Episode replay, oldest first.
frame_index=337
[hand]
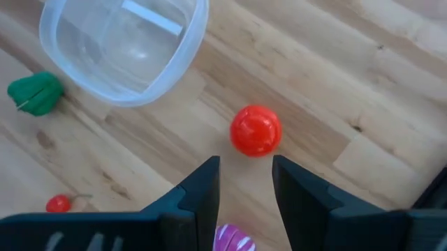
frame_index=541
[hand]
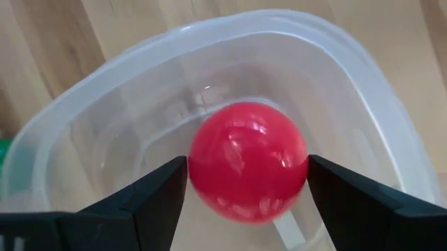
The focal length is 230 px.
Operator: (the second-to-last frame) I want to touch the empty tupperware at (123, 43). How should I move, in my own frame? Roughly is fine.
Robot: 14 cm to the left; 6 cm up; 21 cm forward
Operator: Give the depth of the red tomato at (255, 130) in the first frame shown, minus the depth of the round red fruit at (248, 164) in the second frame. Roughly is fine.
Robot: 13 cm
